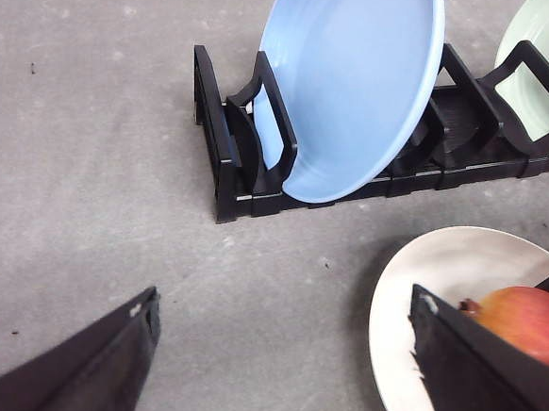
I'd like to know which is nearer the camera: the spot at (160, 389) or the spot at (524, 15). Answer: spot at (160, 389)
What's the range from the camera to the spot at (6, 96) in metres? Number only. Answer: 0.390
Depth check: which is nearer the camera, the spot at (501, 372) or the spot at (130, 131)? Answer: spot at (501, 372)
